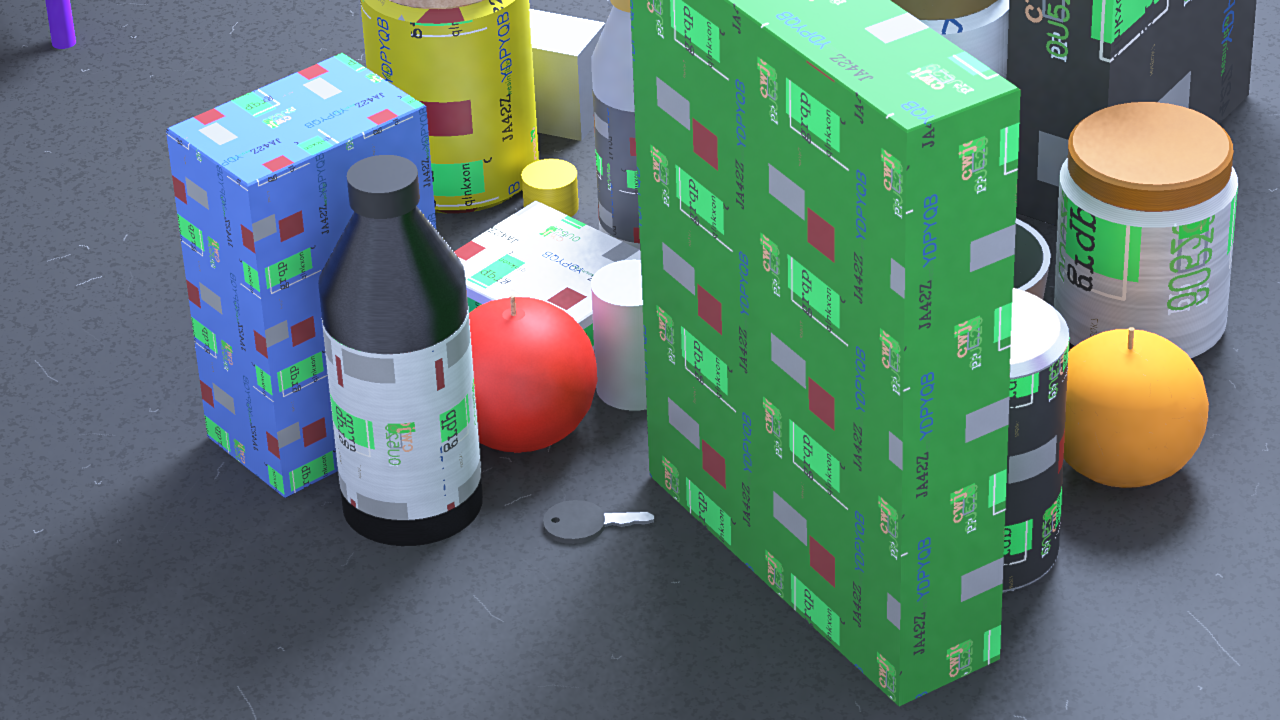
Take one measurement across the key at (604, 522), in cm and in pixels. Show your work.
Physical size ≈ 4.9 cm
Endpoints: (543, 522), (652, 522)
Size in the image = 652 - 543 = 109 px
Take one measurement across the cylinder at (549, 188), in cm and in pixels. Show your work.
Physical size ≈ 2.7 cm
Endpoints: (523, 188), (577, 188)
Size in the image = 577 - 523 = 54 px
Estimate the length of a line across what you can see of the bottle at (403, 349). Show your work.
Physical size ≈ 6.2 cm
Endpoints: (326, 357), (470, 343)
Size in the image = √((470 - 326)² + (357 - 343)²) = 145 px
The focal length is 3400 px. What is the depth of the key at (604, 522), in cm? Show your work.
Distance from the camera = focal length · physical size / size in the image = 3400 · 4.9 / 109 = 152.8 cm
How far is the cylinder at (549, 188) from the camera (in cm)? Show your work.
Distance from the camera = focal length · physical size / size in the image = 3400 · 2.7 / 54 = 170.0 cm
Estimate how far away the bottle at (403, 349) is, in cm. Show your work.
Distance from the camera = focal length · physical size / size in the image = 3400 · 6.2 / 145 = 145.4 cm
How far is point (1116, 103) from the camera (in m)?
1.651
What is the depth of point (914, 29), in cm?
130.9
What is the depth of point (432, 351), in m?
1.456
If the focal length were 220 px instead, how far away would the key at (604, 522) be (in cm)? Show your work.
Distance from the camera = focal length · physical size / size in the image = 220 · 4.9 / 109 = 9.9 cm
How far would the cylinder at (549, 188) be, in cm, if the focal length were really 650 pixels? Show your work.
Distance from the camera = focal length · physical size / size in the image = 650 · 2.7 / 54 = 32.5 cm
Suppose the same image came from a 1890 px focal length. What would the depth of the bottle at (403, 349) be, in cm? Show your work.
Distance from the camera = focal length · physical size / size in the image = 1890 · 6.2 / 145 = 80.8 cm
